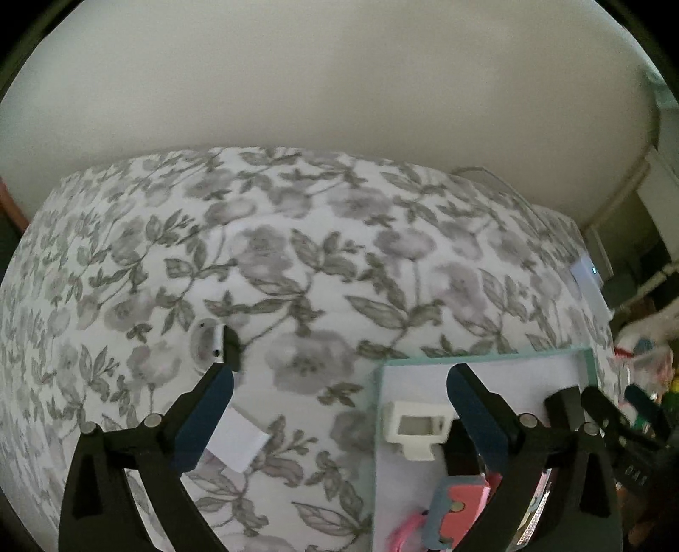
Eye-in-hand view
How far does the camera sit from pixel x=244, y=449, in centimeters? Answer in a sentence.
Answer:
From where the picture was taken, pixel x=244, y=449 is about 15.8 cm away.
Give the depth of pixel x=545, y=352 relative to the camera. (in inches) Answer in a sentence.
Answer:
The z-distance from the camera to pixel x=545, y=352 is 8.0 in.
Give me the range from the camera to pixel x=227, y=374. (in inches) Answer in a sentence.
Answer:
In this image, the depth of pixel x=227, y=374 is roughly 4.0 in.
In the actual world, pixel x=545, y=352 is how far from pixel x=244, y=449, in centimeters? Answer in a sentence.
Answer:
The estimated distance from pixel x=244, y=449 to pixel x=545, y=352 is 29.4 cm.
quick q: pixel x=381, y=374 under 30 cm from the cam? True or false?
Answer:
True
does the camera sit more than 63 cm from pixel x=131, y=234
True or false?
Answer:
False
